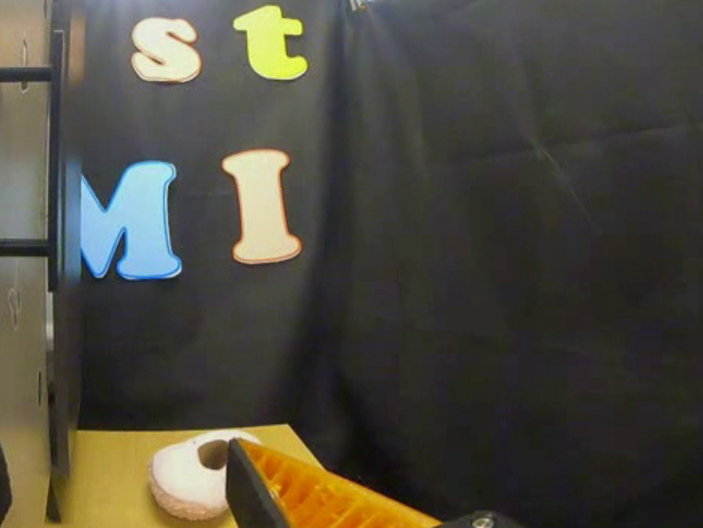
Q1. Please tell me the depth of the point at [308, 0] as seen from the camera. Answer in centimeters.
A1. Approximately 122.5 centimeters.

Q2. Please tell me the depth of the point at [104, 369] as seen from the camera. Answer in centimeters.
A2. Approximately 95.3 centimeters.

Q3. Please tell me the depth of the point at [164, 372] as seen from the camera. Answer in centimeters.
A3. Approximately 101.1 centimeters.

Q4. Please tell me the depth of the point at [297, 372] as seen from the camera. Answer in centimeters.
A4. Approximately 113.6 centimeters.

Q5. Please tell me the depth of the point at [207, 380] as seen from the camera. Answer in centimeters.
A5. Approximately 105.3 centimeters.

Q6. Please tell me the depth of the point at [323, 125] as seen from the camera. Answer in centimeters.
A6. Approximately 118.5 centimeters.

